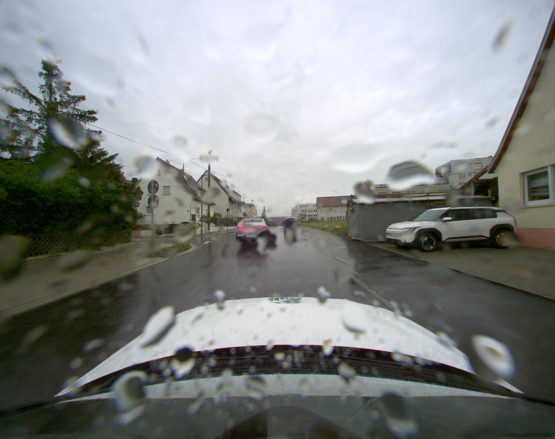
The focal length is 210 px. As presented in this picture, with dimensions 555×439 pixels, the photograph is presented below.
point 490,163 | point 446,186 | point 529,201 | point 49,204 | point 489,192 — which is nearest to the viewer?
point 49,204

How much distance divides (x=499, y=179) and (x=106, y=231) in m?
18.6

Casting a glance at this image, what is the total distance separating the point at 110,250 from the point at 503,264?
48.3 ft

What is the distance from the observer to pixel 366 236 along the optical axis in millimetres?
10551

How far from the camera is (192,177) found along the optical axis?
3842 centimetres

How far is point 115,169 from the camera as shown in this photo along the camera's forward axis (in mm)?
10677

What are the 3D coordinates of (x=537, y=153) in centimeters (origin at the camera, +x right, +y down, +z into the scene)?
(924, -231, 749)

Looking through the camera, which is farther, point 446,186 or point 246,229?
point 446,186

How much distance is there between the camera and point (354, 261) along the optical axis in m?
6.86

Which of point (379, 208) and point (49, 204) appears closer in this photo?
point (49, 204)

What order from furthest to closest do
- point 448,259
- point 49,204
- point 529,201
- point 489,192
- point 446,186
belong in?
point 446,186 → point 489,192 → point 529,201 → point 49,204 → point 448,259

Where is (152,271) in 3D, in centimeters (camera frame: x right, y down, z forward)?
(-545, 220, 875)

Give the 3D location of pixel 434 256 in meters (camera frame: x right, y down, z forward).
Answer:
(4.81, 1.18, 6.54)

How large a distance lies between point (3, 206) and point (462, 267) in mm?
12816

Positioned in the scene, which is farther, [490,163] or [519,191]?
[490,163]

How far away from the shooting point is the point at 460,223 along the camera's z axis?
746 cm

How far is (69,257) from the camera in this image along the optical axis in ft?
27.5

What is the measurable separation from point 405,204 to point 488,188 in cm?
510

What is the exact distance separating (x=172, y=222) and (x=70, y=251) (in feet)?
66.3

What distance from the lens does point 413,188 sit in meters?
71.2

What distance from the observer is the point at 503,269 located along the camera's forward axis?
15.5 ft

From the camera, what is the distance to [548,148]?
711 cm

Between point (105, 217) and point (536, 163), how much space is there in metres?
18.0
